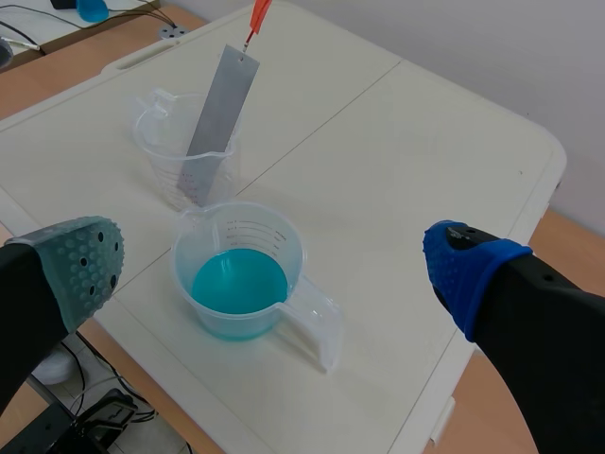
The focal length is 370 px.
Which one is farther, camera-wise: the spot at pixel (365,196) or the plate @ (220,105)? -> I think the spot at pixel (365,196).
Which one is farther, camera-wise: the spot at pixel (201,139) or the spot at pixel (41,41)? -> I think the spot at pixel (41,41).
Which one is farther, camera-wise: the spot at pixel (388,314) or the spot at pixel (571,204)? -> I think the spot at pixel (571,204).
Which one is farther, camera-wise: the spot at pixel (407,87) or the spot at pixel (393,152)? -> I think the spot at pixel (407,87).
